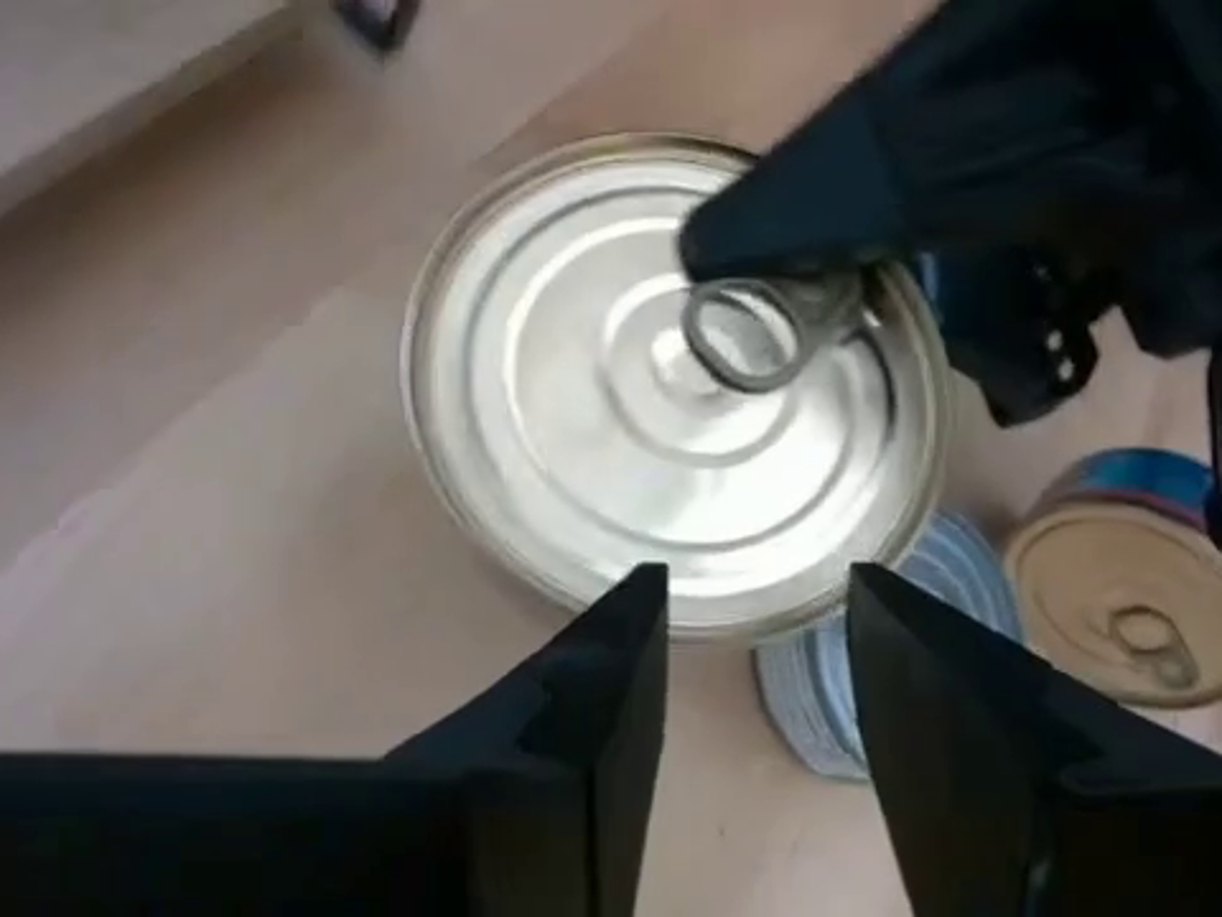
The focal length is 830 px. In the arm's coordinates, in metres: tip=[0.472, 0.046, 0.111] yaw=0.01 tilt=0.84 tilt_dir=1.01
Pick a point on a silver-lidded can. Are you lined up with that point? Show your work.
Silver-lidded can: pixel (609, 467)
Where the gripper would land if lowered straight down: (685, 624)
Offset right in the picture ≈ -0.014 m
Offset up in the picture ≈ 0.022 m
Picture right, in the arm's axes = (cos(yaw), sin(yaw)) = (cos(0.01), sin(0.01)) = (1.000, 0.010)
Picture up, in the arm's axes = (-sin(yaw), cos(yaw)) = (-0.010, 1.000)
Move = offset right × picture right + offset up × picture up = -0.014 × (1.000, 0.010) + 0.022 × (-0.010, 1.000) = (-0.014, 0.022) m
Goal = tip + move = (0.472, 0.046) + (-0.014, 0.022) = (0.458, 0.068) m
Distance to move = √((-0.014)² + 0.022²) = 0.026 m
Lined up (within 0.02 m)? 0.026 ≥ 0.02, so no
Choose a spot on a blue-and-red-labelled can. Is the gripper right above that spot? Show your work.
Blue-and-red-labelled can: pixel (1141, 607)
Where the gripper would land if lowered straight down: (685, 624)
Offset right in the picture ≈ 0.212 m
Offset up in the picture ≈ 0.026 m
Picture right, in the arm's axes = (cos(yaw), sin(yaw)) = (cos(0.01), sin(0.01)) = (1.000, 0.010)
Picture up, in the arm's axes = (-sin(yaw), cos(yaw)) = (-0.010, 1.000)
Move = offset right × picture right + offset up × picture up = 0.212 × (1.000, 0.010) + 0.026 × (-0.010, 1.000) = (0.212, 0.028) m
Goal = tip + move = (0.472, 0.046) + (0.212, 0.028) = (0.684, 0.074) m
Distance to move = √(0.212² + 0.028²) = 0.214 m
Lined up (within 0.02 m)? 0.214 ≥ 0.02, so no
